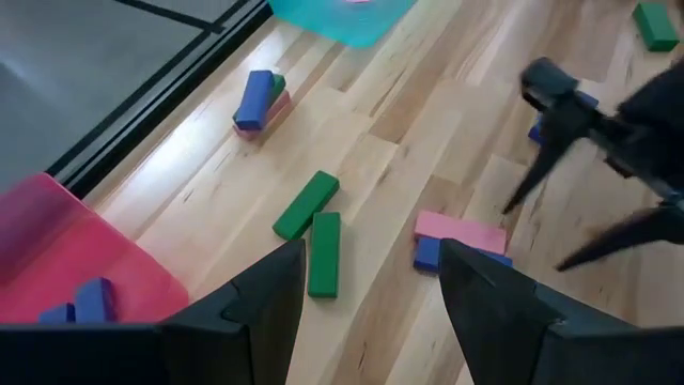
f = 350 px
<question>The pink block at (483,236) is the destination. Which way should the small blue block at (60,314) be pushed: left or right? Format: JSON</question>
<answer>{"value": "right"}</answer>
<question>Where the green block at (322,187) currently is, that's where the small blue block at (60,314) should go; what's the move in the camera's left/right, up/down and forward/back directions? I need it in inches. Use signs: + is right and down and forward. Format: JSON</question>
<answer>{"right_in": 8.2, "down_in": -4.1, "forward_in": 2.1}</answer>
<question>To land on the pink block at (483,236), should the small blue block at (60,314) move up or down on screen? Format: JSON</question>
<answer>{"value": "up"}</answer>
